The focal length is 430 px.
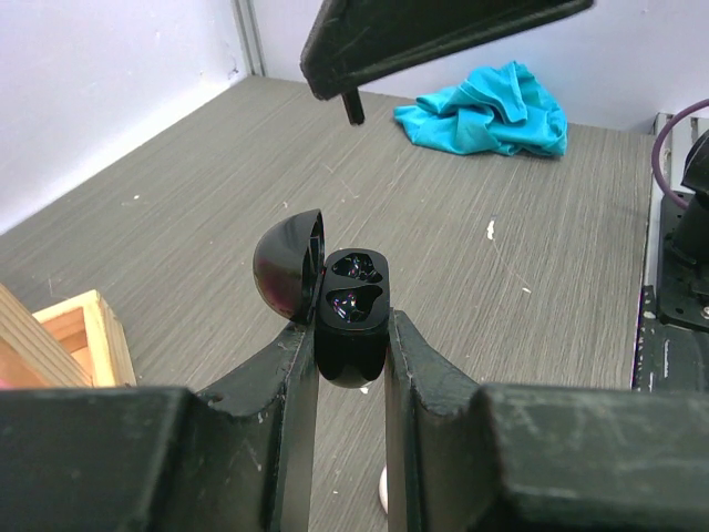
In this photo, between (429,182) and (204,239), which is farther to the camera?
(429,182)

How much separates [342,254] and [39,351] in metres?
0.22

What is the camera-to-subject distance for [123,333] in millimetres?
407

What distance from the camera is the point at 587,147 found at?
0.58 m

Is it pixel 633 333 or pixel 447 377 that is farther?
pixel 633 333

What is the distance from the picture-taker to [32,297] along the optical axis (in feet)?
1.50

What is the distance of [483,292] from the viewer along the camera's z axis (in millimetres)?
418

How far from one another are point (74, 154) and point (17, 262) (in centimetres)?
20.1

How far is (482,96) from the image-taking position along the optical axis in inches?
22.29

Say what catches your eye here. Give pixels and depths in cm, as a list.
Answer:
- open black charging case (352, 333): 11.2 cm

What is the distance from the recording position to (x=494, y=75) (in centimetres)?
59.9

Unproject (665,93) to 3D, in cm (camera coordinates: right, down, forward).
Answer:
(43.8, -24.5, 60.5)

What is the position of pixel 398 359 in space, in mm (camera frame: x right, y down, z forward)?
(10, 21, 97)

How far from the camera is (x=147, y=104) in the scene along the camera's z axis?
707mm

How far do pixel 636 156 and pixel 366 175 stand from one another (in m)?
0.35

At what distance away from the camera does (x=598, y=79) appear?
0.63 m

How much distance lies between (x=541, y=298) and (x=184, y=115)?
0.65 m

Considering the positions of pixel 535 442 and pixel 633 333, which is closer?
pixel 535 442
